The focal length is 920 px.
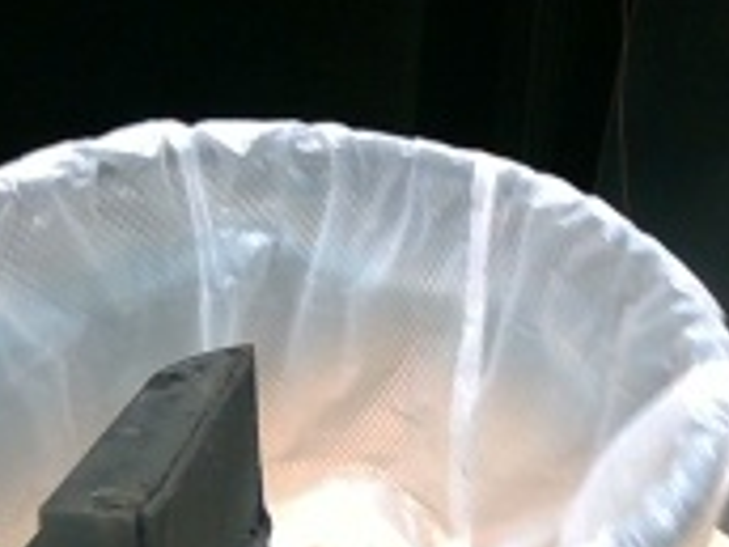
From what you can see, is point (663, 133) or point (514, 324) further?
point (663, 133)

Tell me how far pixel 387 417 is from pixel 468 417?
0.035m

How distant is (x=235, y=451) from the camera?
93 mm

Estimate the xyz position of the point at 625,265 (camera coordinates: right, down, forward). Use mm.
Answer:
(74, -2, 257)

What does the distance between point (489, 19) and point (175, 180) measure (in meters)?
1.365

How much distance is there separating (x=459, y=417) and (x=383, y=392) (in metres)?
0.032

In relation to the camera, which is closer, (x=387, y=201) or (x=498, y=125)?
(x=387, y=201)

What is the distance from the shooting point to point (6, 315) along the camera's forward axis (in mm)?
290

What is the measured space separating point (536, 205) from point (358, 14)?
117.0cm

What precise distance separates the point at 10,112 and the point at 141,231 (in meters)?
0.910

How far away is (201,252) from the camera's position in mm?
325

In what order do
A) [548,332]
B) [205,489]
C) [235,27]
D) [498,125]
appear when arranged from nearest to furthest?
1. [205,489]
2. [548,332]
3. [235,27]
4. [498,125]

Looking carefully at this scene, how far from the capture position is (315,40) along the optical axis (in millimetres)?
1367

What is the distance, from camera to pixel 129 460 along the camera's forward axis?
3.04 inches

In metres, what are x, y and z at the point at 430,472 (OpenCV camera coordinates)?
(0.025, 0.074, 0.336)

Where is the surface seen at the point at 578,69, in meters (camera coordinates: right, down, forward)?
(0.392, -0.369, 1.686)

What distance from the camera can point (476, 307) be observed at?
0.312m

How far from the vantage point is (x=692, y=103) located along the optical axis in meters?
1.669

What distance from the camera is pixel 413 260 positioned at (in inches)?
12.74

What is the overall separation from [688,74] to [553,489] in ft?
4.982

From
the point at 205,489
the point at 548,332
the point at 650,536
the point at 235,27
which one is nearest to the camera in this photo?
the point at 205,489

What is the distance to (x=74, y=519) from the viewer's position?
69mm

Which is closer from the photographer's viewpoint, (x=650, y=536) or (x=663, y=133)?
(x=650, y=536)
